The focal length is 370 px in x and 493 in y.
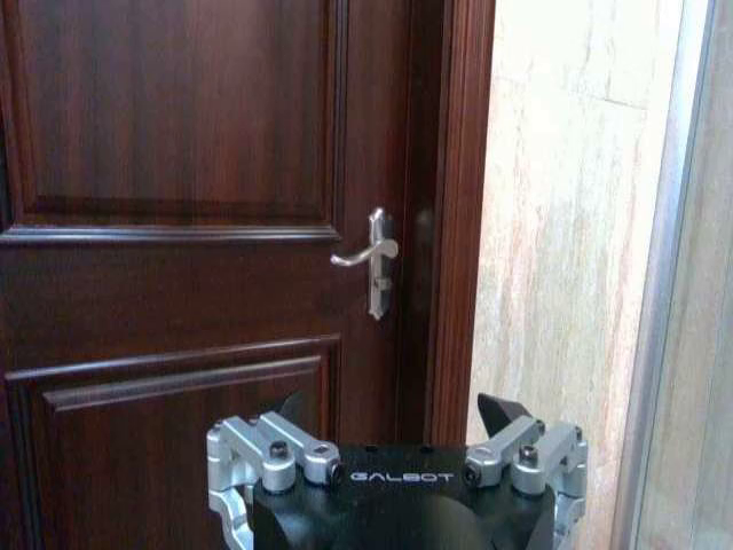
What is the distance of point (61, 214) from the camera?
1.634 ft

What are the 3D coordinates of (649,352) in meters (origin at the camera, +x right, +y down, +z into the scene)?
(0.630, 0.124, 0.849)

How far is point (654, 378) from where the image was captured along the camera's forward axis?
2.779ft

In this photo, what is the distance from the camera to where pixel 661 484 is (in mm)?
857

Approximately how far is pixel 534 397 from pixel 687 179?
492 mm

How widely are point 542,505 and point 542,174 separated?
659 millimetres

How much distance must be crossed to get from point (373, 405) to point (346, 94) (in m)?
0.435

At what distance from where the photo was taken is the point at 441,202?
61.1 cm

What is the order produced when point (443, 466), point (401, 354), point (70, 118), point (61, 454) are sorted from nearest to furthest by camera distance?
point (443, 466)
point (70, 118)
point (61, 454)
point (401, 354)

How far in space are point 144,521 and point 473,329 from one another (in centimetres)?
58.8

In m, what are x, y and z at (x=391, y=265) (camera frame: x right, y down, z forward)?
(0.033, -0.021, 0.697)

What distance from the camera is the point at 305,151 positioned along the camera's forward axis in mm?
616

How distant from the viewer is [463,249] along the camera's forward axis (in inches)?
24.27

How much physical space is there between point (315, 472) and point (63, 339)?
0.559m

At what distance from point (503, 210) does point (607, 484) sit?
62.0 cm

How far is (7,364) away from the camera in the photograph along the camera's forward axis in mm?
495

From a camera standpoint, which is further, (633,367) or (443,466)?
(633,367)

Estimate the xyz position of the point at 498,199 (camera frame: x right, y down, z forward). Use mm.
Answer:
(222, -107, 663)

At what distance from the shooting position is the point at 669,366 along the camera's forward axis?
838 millimetres

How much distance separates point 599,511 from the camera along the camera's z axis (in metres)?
0.909

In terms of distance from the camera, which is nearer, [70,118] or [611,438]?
[70,118]

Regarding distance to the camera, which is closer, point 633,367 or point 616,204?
point 616,204

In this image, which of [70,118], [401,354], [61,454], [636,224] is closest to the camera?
[70,118]
